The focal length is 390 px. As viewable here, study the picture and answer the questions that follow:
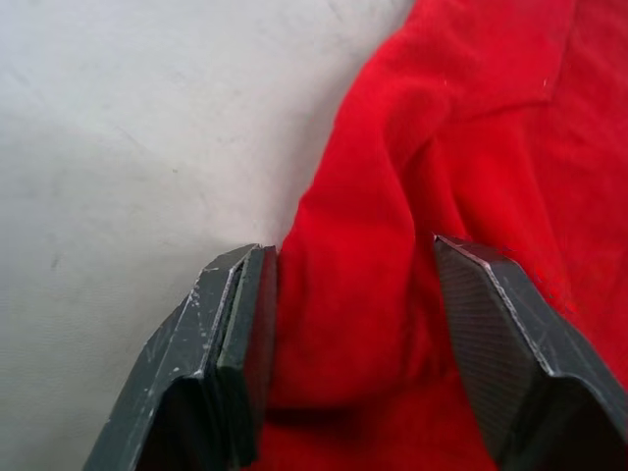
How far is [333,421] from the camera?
0.09 meters

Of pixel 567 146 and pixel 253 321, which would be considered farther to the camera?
pixel 567 146

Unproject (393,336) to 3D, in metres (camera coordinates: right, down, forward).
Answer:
(0.019, 0.024, 0.090)

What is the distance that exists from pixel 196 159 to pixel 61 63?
1.45 inches

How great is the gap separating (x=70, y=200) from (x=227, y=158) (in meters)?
0.04

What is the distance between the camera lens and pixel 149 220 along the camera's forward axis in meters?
0.09

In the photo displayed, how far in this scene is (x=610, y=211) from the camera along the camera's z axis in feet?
0.40

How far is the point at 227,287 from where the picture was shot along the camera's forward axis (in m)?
0.07

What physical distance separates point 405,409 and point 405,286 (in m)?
0.03

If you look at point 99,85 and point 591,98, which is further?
point 591,98

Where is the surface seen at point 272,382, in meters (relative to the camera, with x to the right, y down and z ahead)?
(-0.009, 0.031, 0.081)

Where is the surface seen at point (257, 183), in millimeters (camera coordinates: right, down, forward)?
(-15, -13, 102)

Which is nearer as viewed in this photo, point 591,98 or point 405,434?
point 405,434

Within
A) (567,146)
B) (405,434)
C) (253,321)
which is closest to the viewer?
(253,321)

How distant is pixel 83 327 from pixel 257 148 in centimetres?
5.9

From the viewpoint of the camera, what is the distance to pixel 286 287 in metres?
0.09

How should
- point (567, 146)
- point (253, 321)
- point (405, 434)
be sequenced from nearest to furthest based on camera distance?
1. point (253, 321)
2. point (405, 434)
3. point (567, 146)

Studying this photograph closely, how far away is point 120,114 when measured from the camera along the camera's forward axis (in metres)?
0.09

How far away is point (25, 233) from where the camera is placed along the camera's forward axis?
7.9 centimetres

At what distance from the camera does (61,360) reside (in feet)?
0.25

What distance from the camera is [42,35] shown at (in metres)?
0.09

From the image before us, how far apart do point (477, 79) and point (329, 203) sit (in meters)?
0.07
